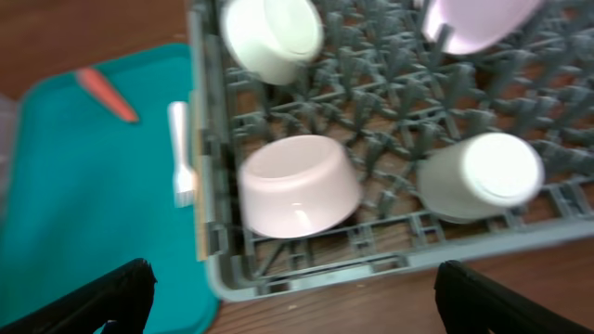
**What is the projected distance from the fingertips to the white plastic fork along the approach direction (cm)?**
28.4 cm

**Figure out the distance from the fingertips to the teal tray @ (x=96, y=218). Answer in cm.**
41.5 cm

**Side offset from my fingertips to the white plastic fork (cm)?**
left: 14.7 cm

